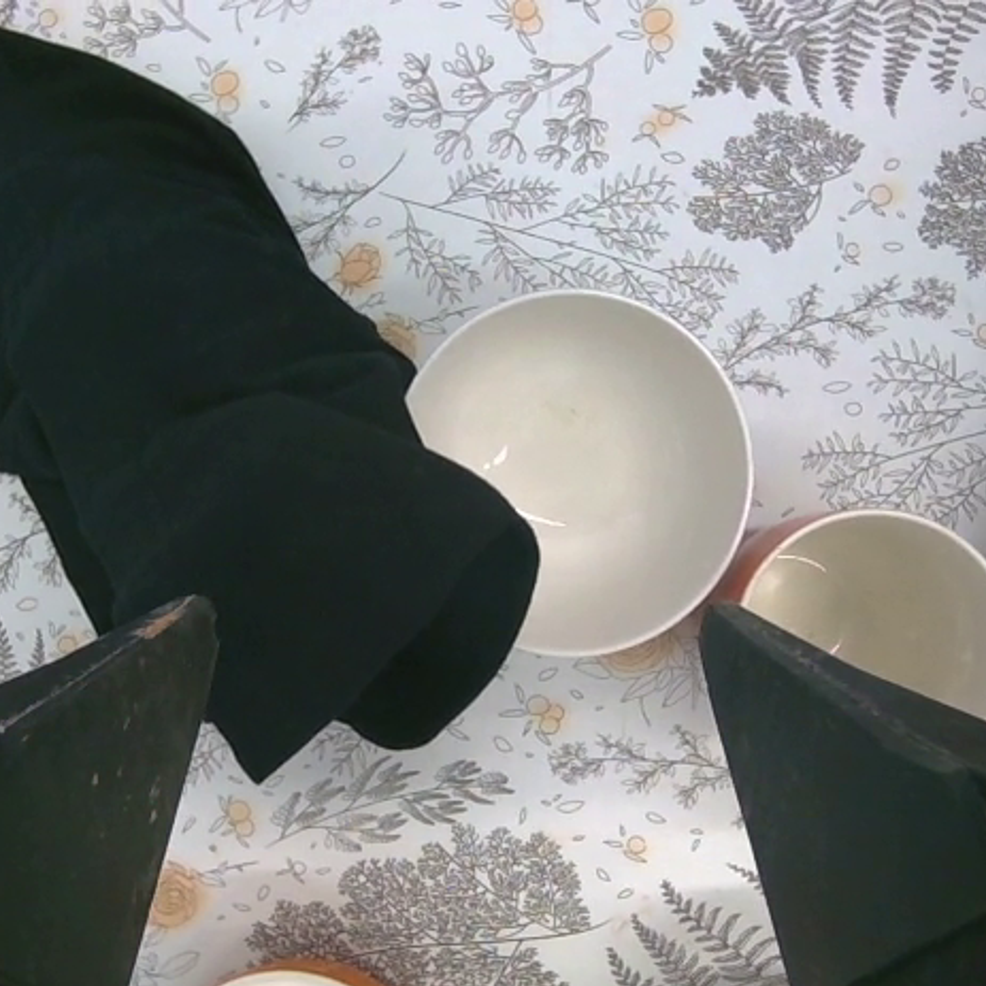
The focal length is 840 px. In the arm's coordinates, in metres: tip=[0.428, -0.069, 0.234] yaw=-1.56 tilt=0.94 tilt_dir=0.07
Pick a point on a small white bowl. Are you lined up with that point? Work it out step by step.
Small white bowl: pixel (578, 399)
Going straight down, the gripper lands at: (483, 601)
Gap right in the image ≈ 0.030 m
Gap up in the image ≈ 0.073 m
Image right, in the arm's axes = (cos(yaw), sin(yaw)) = (cos(-1.56), sin(-1.56)) = (0.011, -1.000)
Image up, in the arm's axes = (-sin(yaw), cos(yaw)) = (1.000, 0.011)
Move = gap right · image right + gap up · image up = 0.030 · (0.011, -1.000) + 0.073 · (1.000, 0.011) = (0.073, -0.029) m
New position = tip + move = (0.428, -0.069) + (0.073, -0.029) = (0.501, -0.098) m
Distance to move = √(0.073² + (-0.029)²) = 0.079 m
Lined up (within 0.02 m)? 0.079 ≥ 0.02, so no
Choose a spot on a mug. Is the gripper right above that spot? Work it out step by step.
Mug: pixel (886, 590)
Going straight down, the gripper lands at: (483, 601)
Gap right in the image ≈ 0.147 m
Gap up in the image ≈ 0.002 m
Image right, in the arm's axes = (cos(yaw), sin(yaw)) = (cos(-1.56), sin(-1.56)) = (0.011, -1.000)
Image up, in the arm's axes = (-sin(yaw), cos(yaw)) = (1.000, 0.011)
Move = gap right · image right + gap up · image up = 0.147 · (0.011, -1.000) + 0.002 · (1.000, 0.011) = (0.004, -0.147) m
New position = tip + move = (0.428, -0.069) + (0.004, -0.147) = (0.432, -0.216) m
Distance to move = √(0.004² + (-0.147)²) = 0.147 m
Lined up (within 0.02 m)? 0.147 ≥ 0.02, so no
